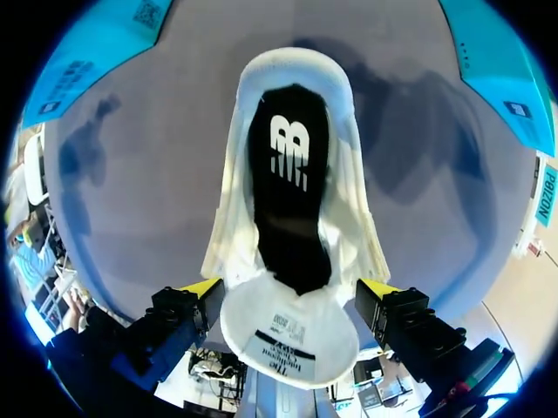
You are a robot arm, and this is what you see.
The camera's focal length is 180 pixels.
1. Distance of the surface at [236, 70] relative to the surface at [367, 130]? Tell me briefly.
They're about 0.145 m apart.
2. When you look at this picture and think about how far things are from the camera, which would you say is nearer, the surface at [371, 300] or the surface at [411, 97]? Tell me briefly.
It looks like the surface at [371, 300] is nearer.
3. depth of the surface at [413, 248]
Tell me briefly.
Roughly 0.229 m.
4. Please tell me the depth of the surface at [367, 130] as seen from the camera. Tell me briefly.
The camera is 0.162 m from the surface at [367, 130].
5. What's the distance to the surface at [418, 228] from the camera position? Tell me briefly.
The depth is 0.214 m.
